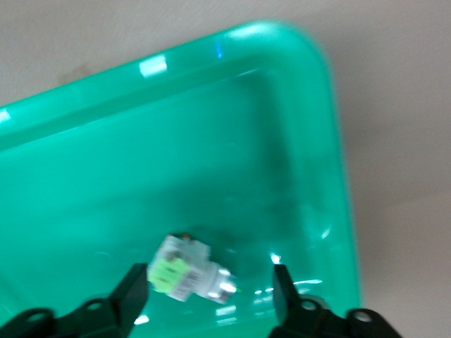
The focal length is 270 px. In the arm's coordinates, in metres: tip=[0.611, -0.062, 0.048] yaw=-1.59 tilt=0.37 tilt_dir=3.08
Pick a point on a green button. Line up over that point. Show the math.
Green button: at (187, 269)
Where the gripper would land: (215, 214)
Error right in the image ≈ -0.021 m
Error up in the image ≈ -0.028 m
Image right, in the arm's axes = (cos(yaw), sin(yaw)) = (cos(-1.59), sin(-1.59)) = (-0.019, -1.000)
Image up, in the arm's axes = (-sin(yaw), cos(yaw)) = (1.000, -0.019)
Move = error right * image right + error up * image up = -0.021 * (-0.019, -1.000) + (-0.028) * (1.000, -0.019) = (-0.028, 0.022) m
Target = tip + move = (0.611, -0.062) + (-0.028, 0.022) = (0.583, -0.040) m
Distance to move = sqrt((-0.028)^2 + 0.022^2) = 0.036 m
Already lined up (within 0.02 m)? 0.036 >= 0.02, so no
